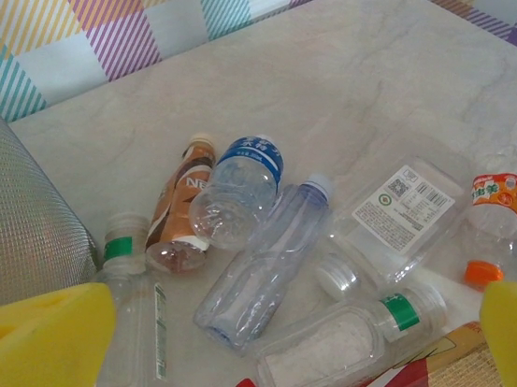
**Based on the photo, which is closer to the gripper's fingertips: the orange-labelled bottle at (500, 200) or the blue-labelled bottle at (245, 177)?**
blue-labelled bottle

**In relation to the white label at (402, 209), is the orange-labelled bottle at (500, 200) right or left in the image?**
right

